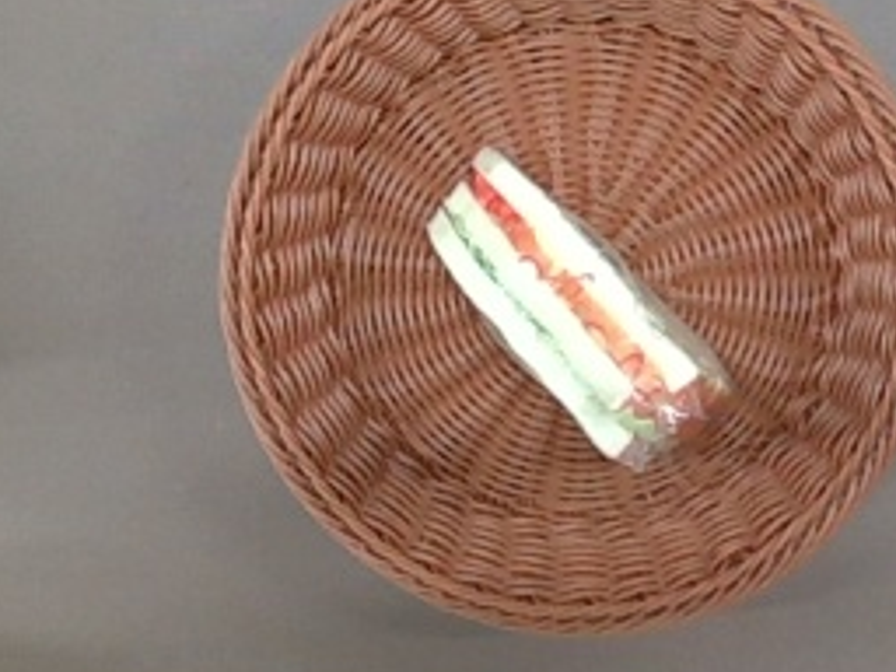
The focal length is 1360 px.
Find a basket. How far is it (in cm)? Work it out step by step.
Pixel: (313, 383)
Opposite edges: (341, 542), (821, 9)
Span in the image = sqrt((821 - 341)**2 + (542 - 9)**2) = 717 px
Actual span ~ 29.2 cm
Distance = focal length * actual span / span in the image = 1360 * 29.2 / 717 = 55.4 cm
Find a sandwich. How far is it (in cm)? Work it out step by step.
Pixel: (572, 309)
Opposite edges: (518, 358), (615, 261)
Span in the image = sqrt((615 - 518)**2 + (358 - 261)**2) = 137 px
Actual span ~ 5.2 cm
Distance = focal length * actual span / span in the image = 1360 * 5.2 / 137 = 51.6 cm
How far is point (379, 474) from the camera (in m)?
0.596
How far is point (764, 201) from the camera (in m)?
0.584
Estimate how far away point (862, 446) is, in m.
0.566
